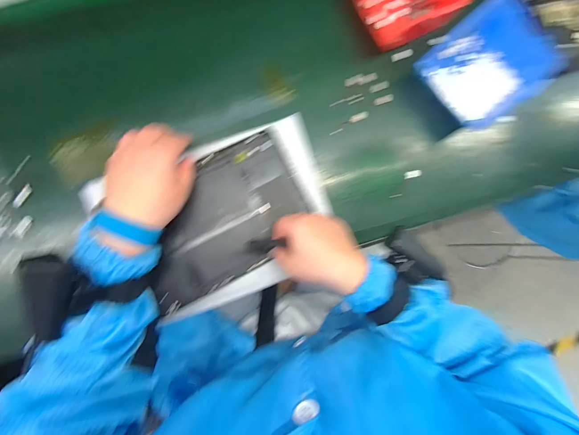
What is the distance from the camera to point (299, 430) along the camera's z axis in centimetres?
21.0

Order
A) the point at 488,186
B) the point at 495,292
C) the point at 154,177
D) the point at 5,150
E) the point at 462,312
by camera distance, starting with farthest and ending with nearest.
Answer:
the point at 495,292 → the point at 488,186 → the point at 5,150 → the point at 462,312 → the point at 154,177

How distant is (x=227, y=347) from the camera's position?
44.0 centimetres

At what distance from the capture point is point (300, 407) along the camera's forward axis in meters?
0.24

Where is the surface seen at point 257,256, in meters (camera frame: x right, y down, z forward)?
(-0.041, 0.050, 0.364)

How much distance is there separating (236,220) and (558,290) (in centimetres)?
136.2

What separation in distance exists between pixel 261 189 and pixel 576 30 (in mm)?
551

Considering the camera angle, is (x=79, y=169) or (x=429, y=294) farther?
(x=79, y=169)

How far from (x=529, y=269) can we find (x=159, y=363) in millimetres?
1308

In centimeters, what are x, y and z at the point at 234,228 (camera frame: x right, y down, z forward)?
(-7.1, 1.4, 36.7)

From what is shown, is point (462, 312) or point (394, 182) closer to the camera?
point (462, 312)

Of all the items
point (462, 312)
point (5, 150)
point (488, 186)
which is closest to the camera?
point (462, 312)

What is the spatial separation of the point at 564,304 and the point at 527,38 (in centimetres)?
120.1

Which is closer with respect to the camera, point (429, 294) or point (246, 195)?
point (429, 294)

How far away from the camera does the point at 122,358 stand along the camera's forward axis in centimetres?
27.7

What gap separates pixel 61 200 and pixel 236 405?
322mm

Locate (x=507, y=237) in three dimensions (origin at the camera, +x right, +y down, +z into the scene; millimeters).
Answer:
(877, 81, 1144)

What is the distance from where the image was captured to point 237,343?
426 mm

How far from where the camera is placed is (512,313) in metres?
1.16

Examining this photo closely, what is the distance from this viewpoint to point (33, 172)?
1.143ft

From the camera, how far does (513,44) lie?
0.39 metres

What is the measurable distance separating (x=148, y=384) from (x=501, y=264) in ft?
4.20

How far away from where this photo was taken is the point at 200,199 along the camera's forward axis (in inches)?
14.15
